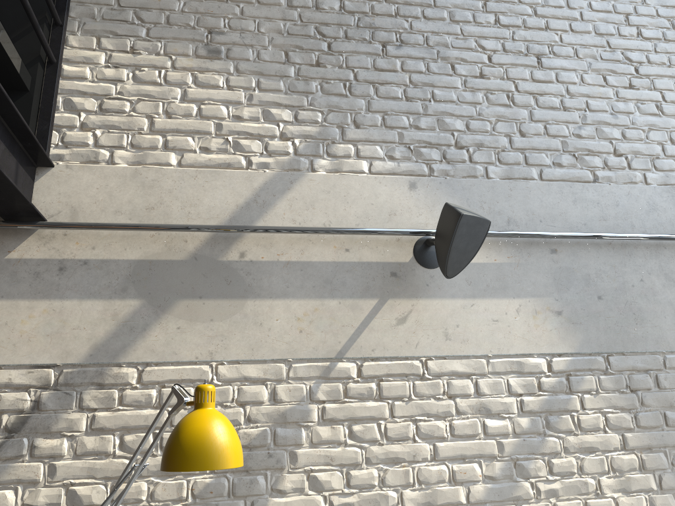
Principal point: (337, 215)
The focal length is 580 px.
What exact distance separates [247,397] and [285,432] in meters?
0.19

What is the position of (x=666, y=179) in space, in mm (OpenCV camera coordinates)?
(1597, -173, 2835)

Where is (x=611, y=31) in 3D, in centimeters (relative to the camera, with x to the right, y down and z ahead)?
(145, -97, 308)

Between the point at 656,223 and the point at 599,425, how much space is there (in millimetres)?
995

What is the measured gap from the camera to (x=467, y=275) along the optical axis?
2474mm

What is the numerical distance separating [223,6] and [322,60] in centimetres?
52

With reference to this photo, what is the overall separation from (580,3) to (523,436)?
223 centimetres

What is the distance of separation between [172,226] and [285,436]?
90 centimetres

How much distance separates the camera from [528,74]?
9.50ft

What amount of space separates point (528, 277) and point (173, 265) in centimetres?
149

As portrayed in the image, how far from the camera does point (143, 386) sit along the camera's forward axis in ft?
6.93

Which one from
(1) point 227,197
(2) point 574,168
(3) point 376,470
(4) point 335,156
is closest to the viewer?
(3) point 376,470

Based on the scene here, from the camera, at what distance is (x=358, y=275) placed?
239 centimetres

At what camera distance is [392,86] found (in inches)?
107

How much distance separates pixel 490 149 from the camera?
2709mm

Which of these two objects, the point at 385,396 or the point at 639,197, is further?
the point at 639,197

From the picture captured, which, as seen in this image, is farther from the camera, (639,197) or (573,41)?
(573,41)

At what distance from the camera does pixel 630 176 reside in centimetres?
280

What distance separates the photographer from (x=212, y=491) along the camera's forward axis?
203 centimetres

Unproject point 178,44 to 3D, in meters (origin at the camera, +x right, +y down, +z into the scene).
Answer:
(-0.70, -0.76, 2.59)

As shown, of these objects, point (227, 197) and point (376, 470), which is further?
point (227, 197)

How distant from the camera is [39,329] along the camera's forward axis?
2.10m

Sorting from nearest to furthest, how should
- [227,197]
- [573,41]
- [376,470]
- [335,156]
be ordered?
[376,470]
[227,197]
[335,156]
[573,41]
